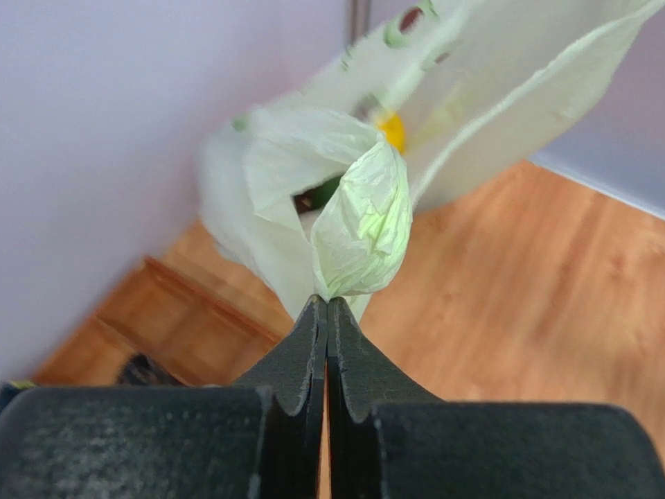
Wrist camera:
Prompt: How far away does the spot at (498, 191) sit from the point where this was shot?
Response: around 24.7 inches

Prompt: Estimate the camera's range to the spot at (310, 310).
Response: around 5.0 inches

Prompt: 10 inches: is the spot at (147, 265) farther than that from the camera? True or false?
Response: true

Prompt: what depth is the spot at (125, 136) at
Response: around 16.9 inches

Prompt: Which of the spot at (100, 119) and the spot at (589, 427) is the camera farther from?
Response: the spot at (100, 119)

